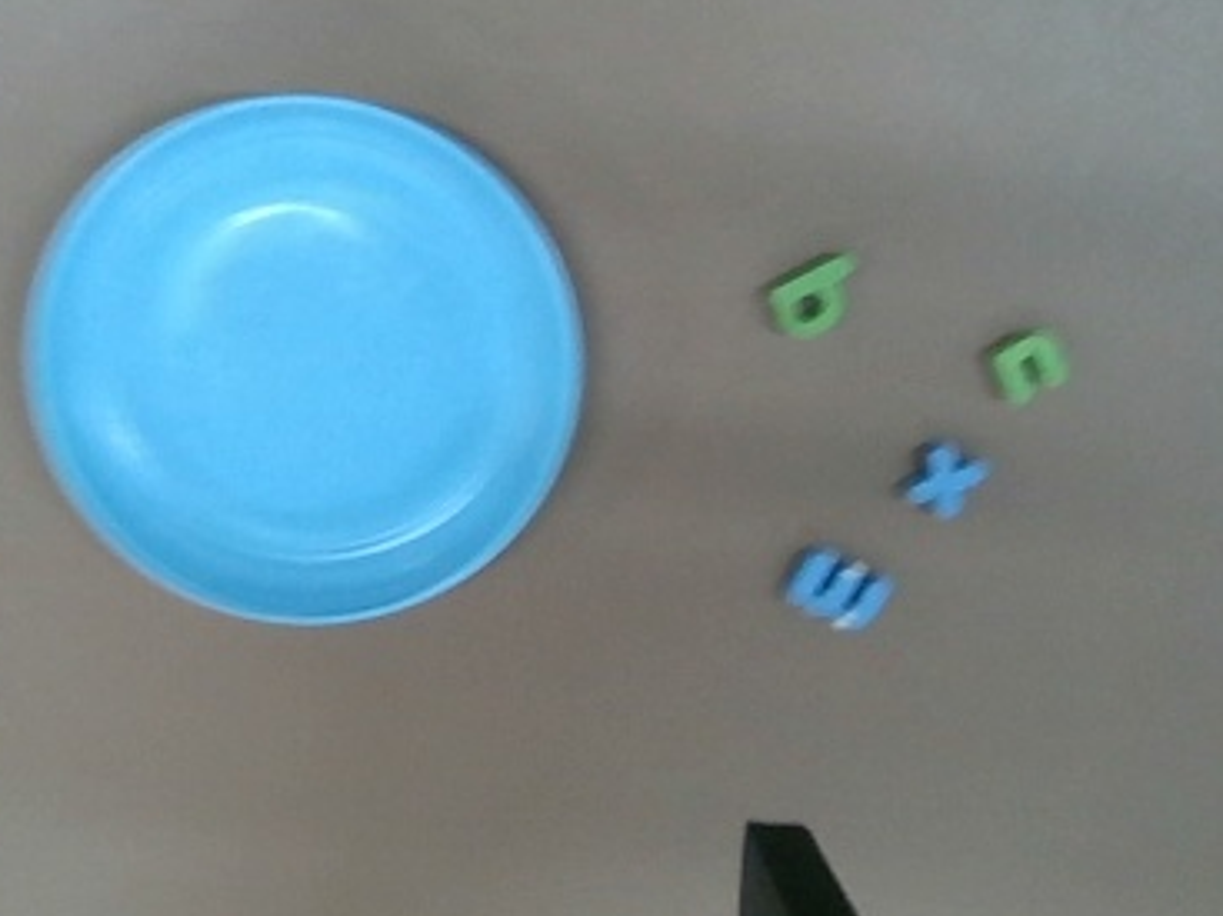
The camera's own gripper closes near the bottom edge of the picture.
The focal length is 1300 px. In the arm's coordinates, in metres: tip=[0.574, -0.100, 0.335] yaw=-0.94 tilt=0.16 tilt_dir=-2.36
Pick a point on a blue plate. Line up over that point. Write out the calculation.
Blue plate: at (308, 344)
Spot straight below the gripper: (390, 352)
Gap right in the picture ≈ -0.031 m
Gap up in the picture ≈ 0.004 m
Picture right, in the arm's axes = (cos(yaw), sin(yaw)) = (cos(-0.94), sin(-0.94)) = (0.590, -0.808)
Picture up, in the arm's axes = (-sin(yaw), cos(yaw)) = (0.808, 0.590)
Move = gap right × picture right + gap up × picture up = -0.031 × (0.590, -0.808) + 0.004 × (0.808, 0.590) = (-0.015, 0.027) m
Goal = tip + move = (0.574, -0.100) + (-0.015, 0.027) = (0.559, -0.073) m
Length of the move = √((-0.015)² + 0.027²) = 0.031 m
Lined up before moving (within 0.02 m)? 0.031 ≥ 0.02, so no
